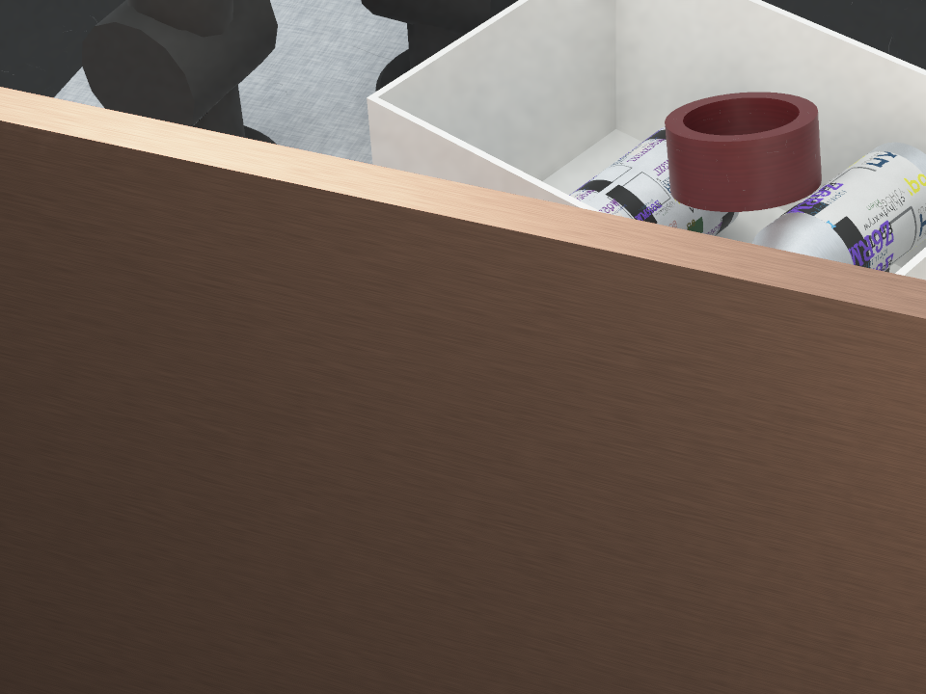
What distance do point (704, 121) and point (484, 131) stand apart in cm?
18.5

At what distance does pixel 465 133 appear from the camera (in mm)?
1557

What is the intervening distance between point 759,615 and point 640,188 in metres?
0.679

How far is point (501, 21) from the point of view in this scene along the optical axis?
1.530 metres

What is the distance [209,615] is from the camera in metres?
1.012

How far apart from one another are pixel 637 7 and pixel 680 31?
0.135 feet

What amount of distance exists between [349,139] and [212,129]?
0.168 m

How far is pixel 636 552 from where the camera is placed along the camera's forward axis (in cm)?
87.0

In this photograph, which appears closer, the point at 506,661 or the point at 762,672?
the point at 762,672

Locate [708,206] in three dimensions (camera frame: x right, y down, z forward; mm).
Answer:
(159, -91, 1409)

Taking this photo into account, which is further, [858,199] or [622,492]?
[858,199]

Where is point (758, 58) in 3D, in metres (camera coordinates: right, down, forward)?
(0.211, -0.206, 1.554)

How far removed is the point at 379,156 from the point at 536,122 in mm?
175

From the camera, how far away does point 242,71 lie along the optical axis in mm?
1563

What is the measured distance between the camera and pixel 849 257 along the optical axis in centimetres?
137.0

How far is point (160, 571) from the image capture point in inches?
39.54

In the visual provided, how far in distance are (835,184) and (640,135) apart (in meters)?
0.304

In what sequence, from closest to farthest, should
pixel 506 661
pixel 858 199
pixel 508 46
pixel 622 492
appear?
pixel 622 492, pixel 506 661, pixel 858 199, pixel 508 46

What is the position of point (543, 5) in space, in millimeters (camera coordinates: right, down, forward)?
(58, -245, 1560)

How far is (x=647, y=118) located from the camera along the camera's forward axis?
65.83 inches

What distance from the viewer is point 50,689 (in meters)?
1.109

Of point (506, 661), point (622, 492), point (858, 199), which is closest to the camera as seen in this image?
point (622, 492)
